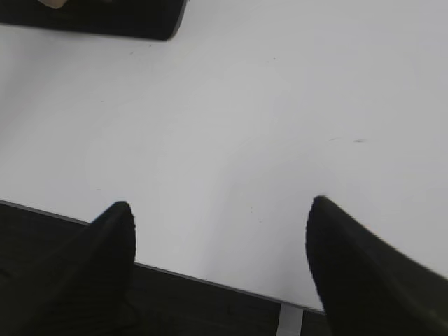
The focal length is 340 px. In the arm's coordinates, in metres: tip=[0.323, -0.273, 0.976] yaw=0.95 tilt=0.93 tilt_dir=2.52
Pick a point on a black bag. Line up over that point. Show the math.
Black bag: at (105, 18)
Going straight down, the gripper lands at: (219, 295)
Offset right in the image ≈ -0.136 m
Offset up in the image ≈ 0.319 m
Image right, in the arm's axes = (cos(yaw), sin(yaw)) = (cos(0.95), sin(0.95)) = (0.582, 0.813)
Image up, in the arm's axes = (-sin(yaw), cos(yaw)) = (-0.813, 0.582)
Move = offset right × image right + offset up × image up = -0.136 × (0.582, 0.813) + 0.319 × (-0.813, 0.582) = (-0.338, 0.075) m
New position = tip + move = (0.323, -0.273) + (-0.338, 0.075) = (-0.015, -0.198) m
Distance to move = √((-0.338)² + 0.075²) = 0.346 m
Lined up before moving (within 0.02 m)? 0.346 ≥ 0.02, so no
